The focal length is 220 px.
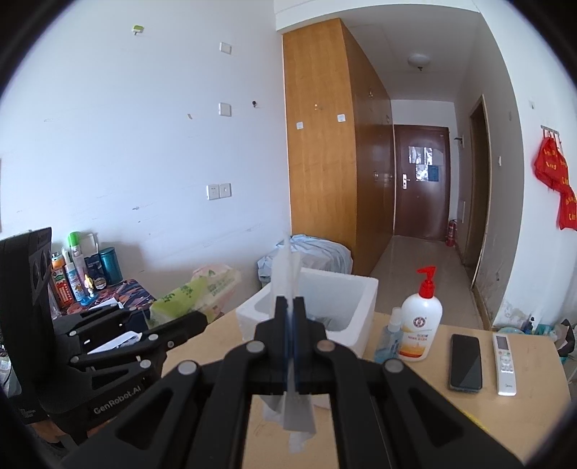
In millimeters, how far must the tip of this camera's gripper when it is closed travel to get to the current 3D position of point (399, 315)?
285

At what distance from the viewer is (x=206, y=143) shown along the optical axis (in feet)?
3.670

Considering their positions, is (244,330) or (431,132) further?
(431,132)

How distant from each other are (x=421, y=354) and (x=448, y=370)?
0.077 m

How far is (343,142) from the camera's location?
1.505 meters

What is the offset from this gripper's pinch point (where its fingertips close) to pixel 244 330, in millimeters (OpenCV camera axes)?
(-68, 90, 179)

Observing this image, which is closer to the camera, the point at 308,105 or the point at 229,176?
the point at 229,176

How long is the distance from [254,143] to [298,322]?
1568 mm

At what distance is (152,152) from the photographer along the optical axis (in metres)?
0.862

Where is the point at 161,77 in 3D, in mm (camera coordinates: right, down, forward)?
(-672, -881, 755)

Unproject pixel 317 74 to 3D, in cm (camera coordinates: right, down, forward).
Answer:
(23.5, -140.2, 139.5)

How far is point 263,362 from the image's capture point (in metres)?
0.077

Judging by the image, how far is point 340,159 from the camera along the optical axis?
1562 mm

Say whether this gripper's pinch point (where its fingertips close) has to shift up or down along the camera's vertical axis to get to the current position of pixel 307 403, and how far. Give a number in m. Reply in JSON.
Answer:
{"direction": "down", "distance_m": 0.038}

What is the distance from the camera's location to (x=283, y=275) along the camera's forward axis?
13.9 centimetres

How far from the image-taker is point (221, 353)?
0.420 m

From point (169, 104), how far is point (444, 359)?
1.460 metres

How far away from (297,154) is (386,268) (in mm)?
1708

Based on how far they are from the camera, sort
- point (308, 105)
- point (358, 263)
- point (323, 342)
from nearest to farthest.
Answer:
1. point (323, 342)
2. point (308, 105)
3. point (358, 263)

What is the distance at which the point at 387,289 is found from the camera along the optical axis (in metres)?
2.045

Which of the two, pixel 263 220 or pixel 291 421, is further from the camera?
pixel 263 220

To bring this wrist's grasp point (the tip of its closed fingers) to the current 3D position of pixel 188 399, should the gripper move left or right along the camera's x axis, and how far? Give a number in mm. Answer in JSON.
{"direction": "left", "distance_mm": 33}

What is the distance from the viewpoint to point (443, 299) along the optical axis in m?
1.721

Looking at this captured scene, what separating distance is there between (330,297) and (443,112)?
420.8cm

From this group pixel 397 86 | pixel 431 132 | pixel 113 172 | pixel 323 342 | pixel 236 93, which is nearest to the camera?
pixel 323 342

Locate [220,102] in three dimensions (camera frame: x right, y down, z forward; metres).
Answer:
(-0.429, -0.896, 1.122)

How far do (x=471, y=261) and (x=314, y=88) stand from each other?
2.769m
